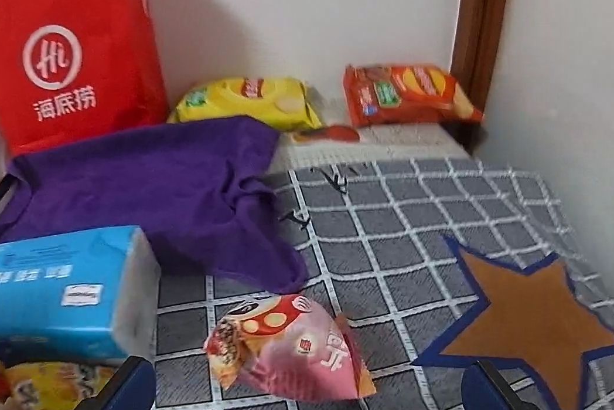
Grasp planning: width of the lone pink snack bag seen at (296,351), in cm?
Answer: Somewhere near 7.5 centimeters.
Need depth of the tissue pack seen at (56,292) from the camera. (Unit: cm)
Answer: Roughly 17.8 centimeters from the viewpoint.
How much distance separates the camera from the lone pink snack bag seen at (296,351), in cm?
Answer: The lone pink snack bag seen at (296,351) sits about 16.9 centimeters away.
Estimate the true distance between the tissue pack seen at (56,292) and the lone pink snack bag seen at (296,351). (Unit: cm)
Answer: My estimate is 14.7 centimeters.
